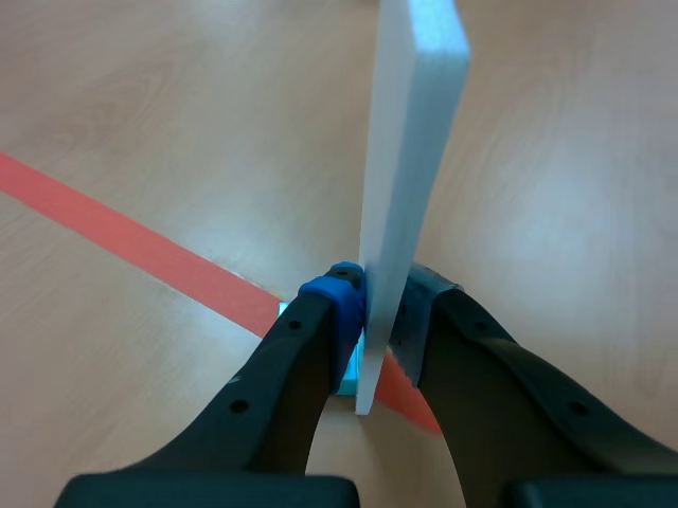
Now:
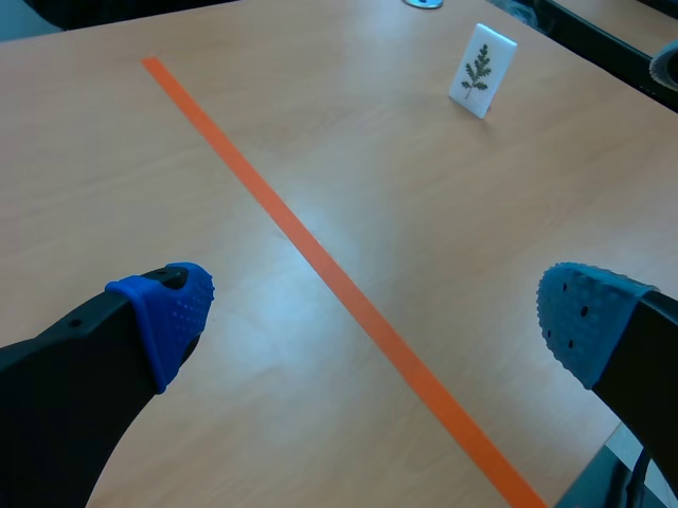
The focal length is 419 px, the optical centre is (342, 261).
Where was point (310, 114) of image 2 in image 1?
[144, 69]
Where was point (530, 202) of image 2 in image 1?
[527, 84]
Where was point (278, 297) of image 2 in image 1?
hidden
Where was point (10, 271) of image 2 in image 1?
out of view
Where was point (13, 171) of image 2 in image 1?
out of view
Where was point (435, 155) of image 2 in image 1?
[364, 63]
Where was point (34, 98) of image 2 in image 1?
out of view
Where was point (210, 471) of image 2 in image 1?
out of view
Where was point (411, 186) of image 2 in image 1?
[350, 122]
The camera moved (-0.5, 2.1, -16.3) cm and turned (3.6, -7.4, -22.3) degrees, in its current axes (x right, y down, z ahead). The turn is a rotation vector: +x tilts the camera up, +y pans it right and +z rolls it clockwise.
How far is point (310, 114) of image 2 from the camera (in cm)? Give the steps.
Same point in image 1: (144, 69)
Lens distortion: small
Without the rotation = (144, 69) rotated by (-3.6, 7.4, 22.3) degrees = (285, 60)
Disparity in y = 60 - 114 = -54 px
Pixels from centre = 60 - 261 = -201 px
Depth = (focal length × move down - pixels from centre × move ahead) / disparity = (419 × 2.1 - (-201) × (-16.3)) / (-54) = (879.9 - 3276.3) / (-54) = -2396.4 / (-54) = 44.4 cm
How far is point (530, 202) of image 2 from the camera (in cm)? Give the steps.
Same point in image 1: (527, 84)
Lens distortion: small
Without the rotation = (527, 84) rotated by (-3.6, 7.4, 22.3) degrees = (644, 199)
Disparity in x = 644 - 530 = 114 px
Pixels from centre = 644 - 342 = 302 px
Depth = (focal length × move right - pixels from centre × move ahead) / disparity = (419 × (-0.5) - 302 × (-16.3)) / 114 = (-209.5 - (-4922.6)) / 114 = 4713.1 / 114 = 41.3 cm
